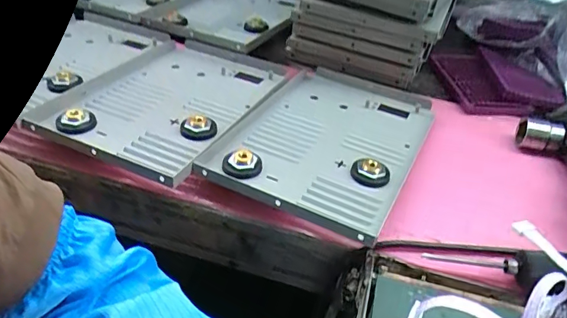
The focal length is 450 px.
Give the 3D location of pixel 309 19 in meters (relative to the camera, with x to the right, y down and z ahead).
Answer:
(0.035, -0.191, 0.613)

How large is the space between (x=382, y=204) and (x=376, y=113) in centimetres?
16.8

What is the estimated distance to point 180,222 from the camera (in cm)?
45.4

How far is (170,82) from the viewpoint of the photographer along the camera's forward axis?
570 millimetres

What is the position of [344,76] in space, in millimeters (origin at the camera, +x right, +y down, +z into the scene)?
(82, -111, 608)

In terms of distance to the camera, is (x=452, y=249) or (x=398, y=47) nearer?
(x=452, y=249)

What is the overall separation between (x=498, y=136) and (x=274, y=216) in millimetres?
315

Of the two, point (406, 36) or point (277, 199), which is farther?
point (406, 36)

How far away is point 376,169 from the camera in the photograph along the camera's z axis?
0.439 m

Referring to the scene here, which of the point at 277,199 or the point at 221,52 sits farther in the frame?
the point at 221,52

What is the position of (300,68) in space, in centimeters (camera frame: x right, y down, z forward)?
(2.4, -12.7, 62.9)

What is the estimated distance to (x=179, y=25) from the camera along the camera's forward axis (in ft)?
2.117

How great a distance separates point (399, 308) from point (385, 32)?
347 millimetres

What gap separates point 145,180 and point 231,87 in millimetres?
188

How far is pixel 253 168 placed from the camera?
0.427 m

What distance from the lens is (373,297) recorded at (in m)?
0.366

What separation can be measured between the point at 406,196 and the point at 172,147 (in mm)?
343

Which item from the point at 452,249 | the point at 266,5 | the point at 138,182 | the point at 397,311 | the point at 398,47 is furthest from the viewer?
the point at 266,5

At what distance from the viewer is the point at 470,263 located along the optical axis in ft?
1.252

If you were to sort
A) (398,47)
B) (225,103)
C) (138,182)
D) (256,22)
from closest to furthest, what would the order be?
1. (138,182)
2. (225,103)
3. (398,47)
4. (256,22)

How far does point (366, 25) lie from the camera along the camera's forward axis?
21.65 inches

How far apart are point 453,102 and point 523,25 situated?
0.552 feet

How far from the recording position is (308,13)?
1.998 ft
